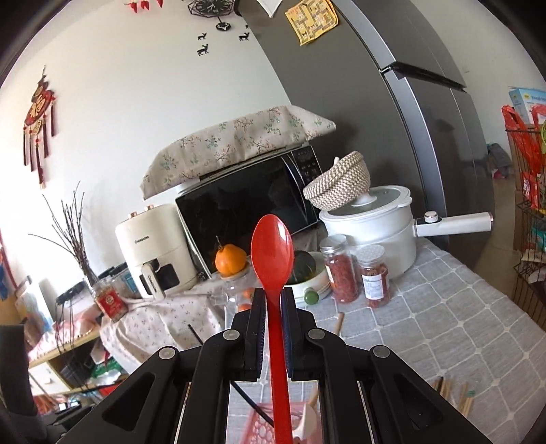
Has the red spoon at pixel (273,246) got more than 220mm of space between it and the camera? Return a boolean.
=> False
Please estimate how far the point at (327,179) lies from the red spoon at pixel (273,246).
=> 338mm.
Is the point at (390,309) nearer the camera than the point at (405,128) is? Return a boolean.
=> True
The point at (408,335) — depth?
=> 279mm.
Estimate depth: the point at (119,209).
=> 728mm.
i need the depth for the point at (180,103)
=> 731mm.
